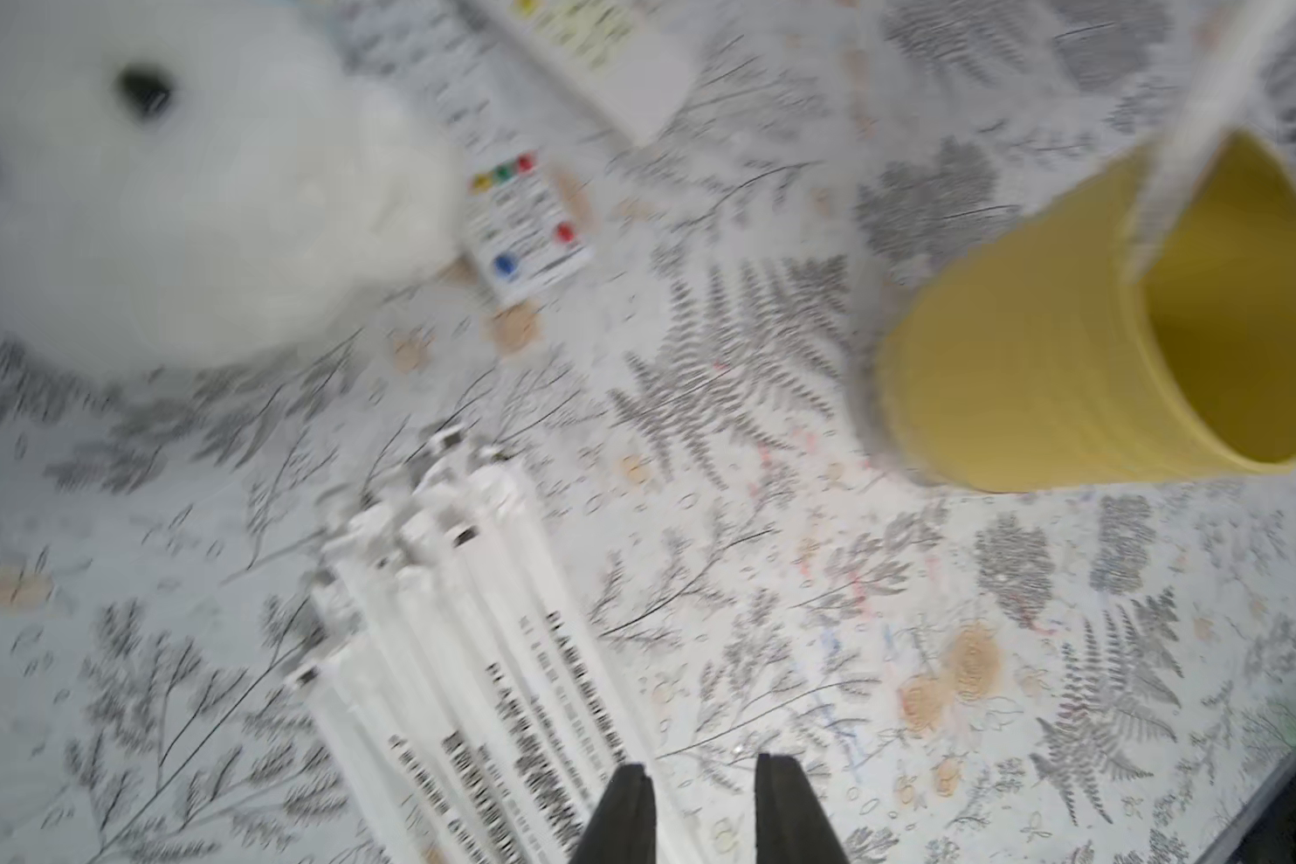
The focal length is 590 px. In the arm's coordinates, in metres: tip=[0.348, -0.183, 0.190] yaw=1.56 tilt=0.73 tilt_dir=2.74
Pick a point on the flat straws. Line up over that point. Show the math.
Flat straws: at (486, 648)
Where the gripper would land: (571, 656)
Gap right in the image ~ -0.034 m
Gap up in the image ~ 0.005 m
Image right, in the arm's axes = (cos(yaw), sin(yaw)) = (cos(1.56), sin(1.56)) = (0.011, 1.000)
Image up, in the arm's axes = (-sin(yaw), cos(yaw)) = (-1.000, 0.011)
Move = gap right * image right + gap up * image up = -0.034 * (0.011, 1.000) + 0.005 * (-1.000, 0.011) = (-0.005, -0.034) m
Target = tip + move = (0.348, -0.183) + (-0.005, -0.034) = (0.343, -0.217) m
Length of the move = sqrt((-0.005)**2 + (-0.034)**2) = 0.034 m
Lined up before moving (within 0.02 m)? 0.034 >= 0.02, so no
